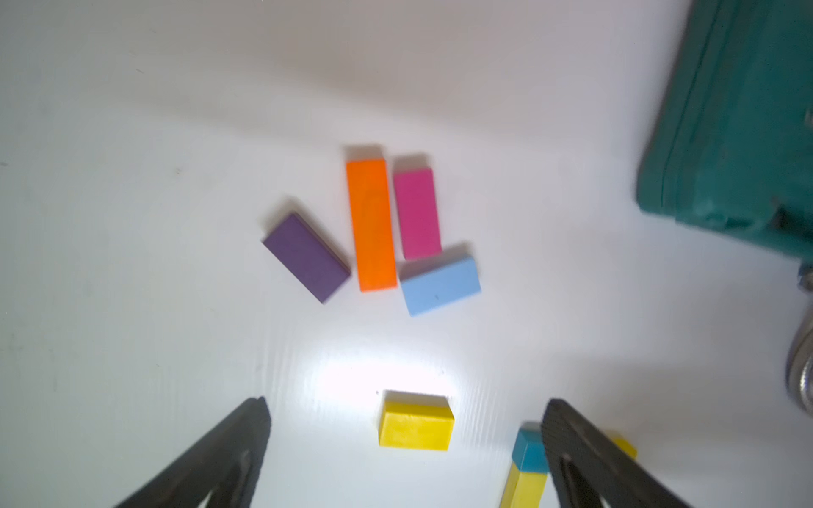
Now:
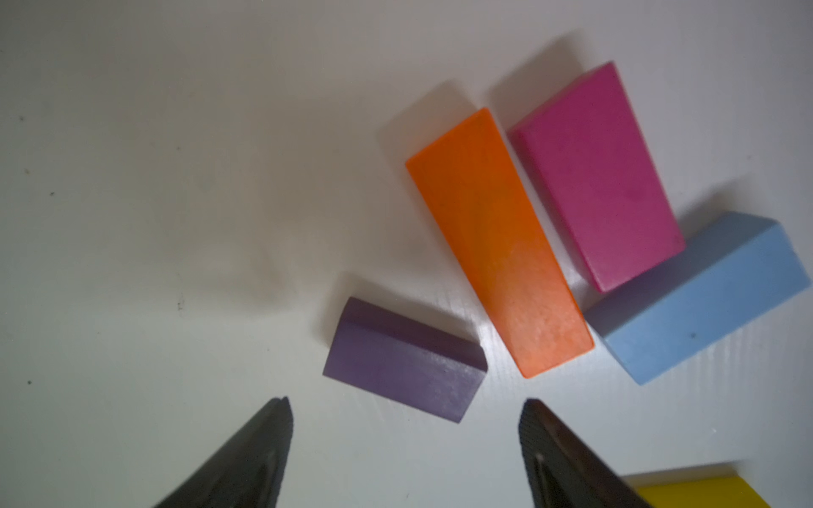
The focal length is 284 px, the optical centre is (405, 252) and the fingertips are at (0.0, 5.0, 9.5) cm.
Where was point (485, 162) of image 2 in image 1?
[377, 179]
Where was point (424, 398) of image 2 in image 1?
[310, 279]
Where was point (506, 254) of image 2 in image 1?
[372, 223]
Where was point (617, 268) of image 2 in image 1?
[414, 250]
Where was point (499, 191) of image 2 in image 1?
[378, 194]
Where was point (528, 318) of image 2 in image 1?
[372, 258]
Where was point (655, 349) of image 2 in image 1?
[420, 297]
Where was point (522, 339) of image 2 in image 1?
[366, 269]
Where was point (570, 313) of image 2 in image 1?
[390, 265]
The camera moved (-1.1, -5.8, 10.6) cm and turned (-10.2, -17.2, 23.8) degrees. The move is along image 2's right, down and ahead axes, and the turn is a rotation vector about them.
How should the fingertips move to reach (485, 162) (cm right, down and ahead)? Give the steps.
In image 1: (377, 179)
Lens distortion: small
Corrected for the turn = (377, 179) rotated by (10.2, 17.2, -23.8) degrees = (422, 124)
Disparity in x = 422 - 485 = -63 px
Pixels from centre = 422 - 405 = 17 px
Depth = (focal length × move right - pixels from centre × move ahead) / disparity = (284 × (-1.1) - 17 × 10.6) / (-63) = (-312.4 - 180.2) / (-63) = -492.6 / (-63) = 7.8 cm
Right of the camera ≈ 2.2 cm
Down from the camera ≈ -2.3 cm
Offset = (right, down, depth) - fingertips = (2.2, -2.3, 7.8) - (0.0, 5.0, 9.5) = (2.2, -7.3, -1.7) cm
Would the fingertips close on that exact spot? no
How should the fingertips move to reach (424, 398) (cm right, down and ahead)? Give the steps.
In image 1: (310, 279)
Lens distortion: small
Corrected for the turn = (310, 279) rotated by (10.2, 17.2, -23.8) degrees = (404, 246)
Disparity in y = 246 - 398 = -152 px
Pixels from centre = 246 - 252 = -6 px
Depth = (focal length × move down - pixels from centre × move ahead) / disparity = (284 × (-5.8) - (-6) × 10.6) / (-152) = (-1647.2 - (-63.6)) / (-152) = -1583.6 / (-152) = 10.4 cm
Right of the camera ≈ 0.7 cm
Down from the camera ≈ 5.1 cm
Offset = (right, down, depth) - fingertips = (0.7, 5.1, 10.4) - (0.0, 5.0, 9.5) = (0.7, 0.1, 0.9) cm
Would the fingertips close on that exact spot? maybe
